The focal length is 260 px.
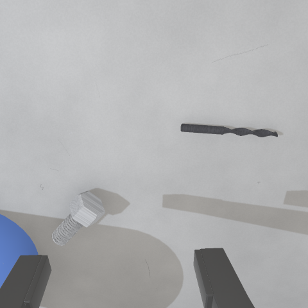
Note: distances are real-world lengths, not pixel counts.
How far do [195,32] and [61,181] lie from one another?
117mm

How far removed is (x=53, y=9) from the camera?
0.407 feet

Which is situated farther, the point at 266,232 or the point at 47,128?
the point at 266,232

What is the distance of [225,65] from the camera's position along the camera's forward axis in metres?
0.139

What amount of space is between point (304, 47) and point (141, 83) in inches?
3.33

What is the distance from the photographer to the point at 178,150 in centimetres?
15.8

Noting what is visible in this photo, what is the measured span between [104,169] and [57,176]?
31 mm

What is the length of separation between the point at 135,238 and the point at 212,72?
12.2 centimetres

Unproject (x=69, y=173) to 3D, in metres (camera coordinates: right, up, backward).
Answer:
(-0.054, -0.013, -0.162)

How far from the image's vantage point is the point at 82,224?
0.156m

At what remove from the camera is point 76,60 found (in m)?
0.134

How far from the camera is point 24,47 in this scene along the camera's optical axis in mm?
130

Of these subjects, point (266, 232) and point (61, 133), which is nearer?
point (61, 133)

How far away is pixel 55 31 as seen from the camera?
0.420 feet

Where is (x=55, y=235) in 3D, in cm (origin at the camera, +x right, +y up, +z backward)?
(-6.4, -5.4, -16.6)

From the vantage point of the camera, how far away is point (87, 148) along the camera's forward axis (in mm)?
155

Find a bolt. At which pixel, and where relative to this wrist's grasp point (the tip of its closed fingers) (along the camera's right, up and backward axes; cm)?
[81,214], offset (-2.9, 1.0, -4.0)
